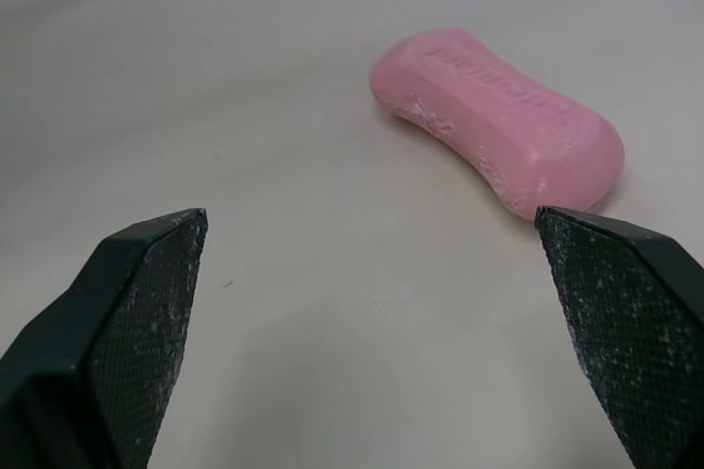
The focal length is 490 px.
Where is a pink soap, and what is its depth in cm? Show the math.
Position in the image: (495, 118)
Endpoints: (401, 41), (601, 199)
Size in the image = sqrt((601 - 401)^2 + (199 - 41)^2) = 255 px
True size ≈ 8.5 cm
Depth = focal length * true size / size in the image = 490 * 8.5 / 255 = 16.3 cm
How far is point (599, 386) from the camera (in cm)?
8.1
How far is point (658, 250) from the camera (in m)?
0.072
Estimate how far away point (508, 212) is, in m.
0.155
